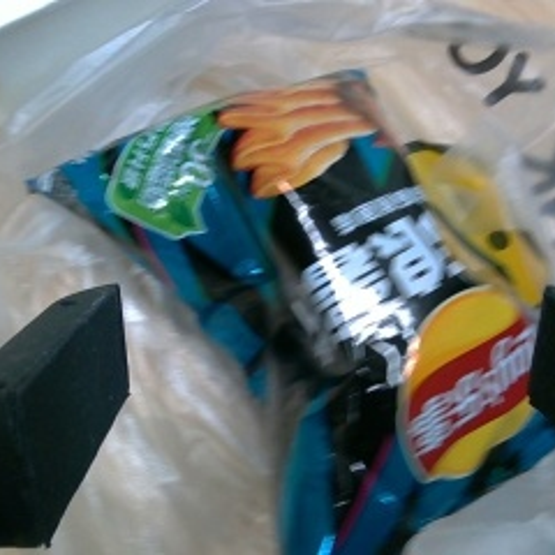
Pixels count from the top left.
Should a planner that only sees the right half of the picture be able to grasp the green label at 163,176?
no

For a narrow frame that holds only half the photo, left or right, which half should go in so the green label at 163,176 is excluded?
right

